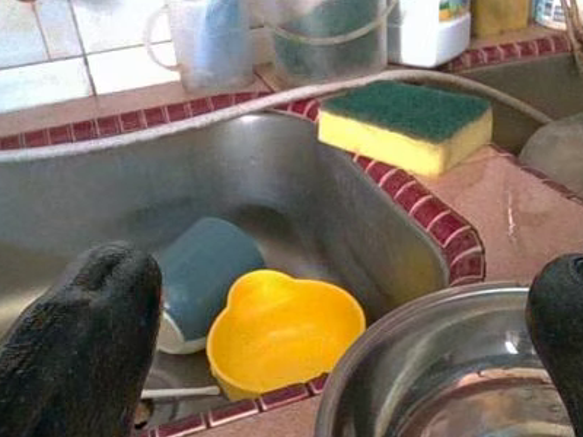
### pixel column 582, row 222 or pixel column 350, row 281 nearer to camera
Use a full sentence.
Of the two, pixel column 582, row 222 and pixel column 350, row 281, the one nearest the camera is pixel column 582, row 222.

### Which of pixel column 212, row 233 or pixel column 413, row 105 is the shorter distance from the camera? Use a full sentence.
Between pixel column 212, row 233 and pixel column 413, row 105, the one more in the foreground is pixel column 413, row 105.

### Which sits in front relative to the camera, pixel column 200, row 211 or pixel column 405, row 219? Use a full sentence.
Looking at pixel column 200, row 211 and pixel column 405, row 219, the camera sits closer to pixel column 405, row 219.

